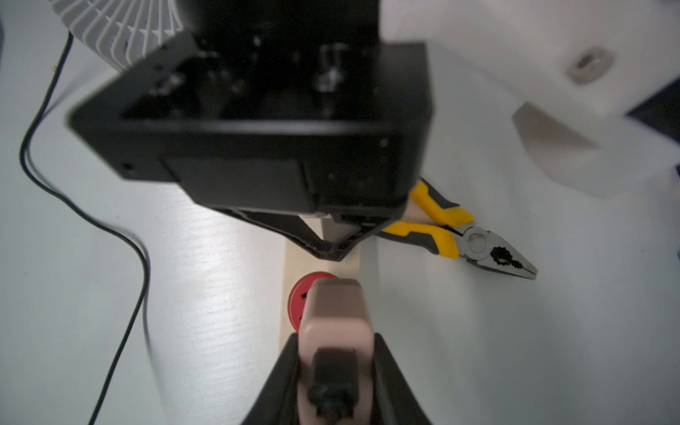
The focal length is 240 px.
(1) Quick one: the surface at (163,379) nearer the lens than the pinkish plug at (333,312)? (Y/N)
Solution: N.
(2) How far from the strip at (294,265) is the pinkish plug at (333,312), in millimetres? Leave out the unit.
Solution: 65
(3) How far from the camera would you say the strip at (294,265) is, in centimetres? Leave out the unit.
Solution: 14.6
